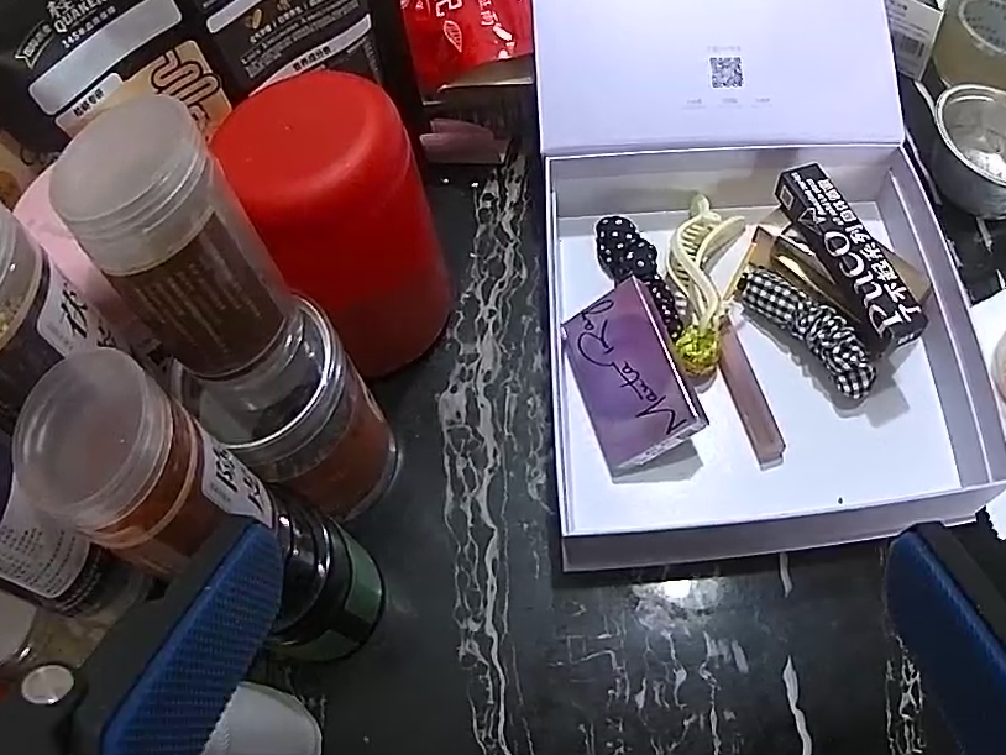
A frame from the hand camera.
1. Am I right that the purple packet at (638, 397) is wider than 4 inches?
No.
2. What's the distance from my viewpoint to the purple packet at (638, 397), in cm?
Looks like 37.6 centimetres.
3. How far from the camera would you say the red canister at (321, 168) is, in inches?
12.2 inches or so.
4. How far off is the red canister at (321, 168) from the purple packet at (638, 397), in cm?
I'd say 18.7 centimetres.
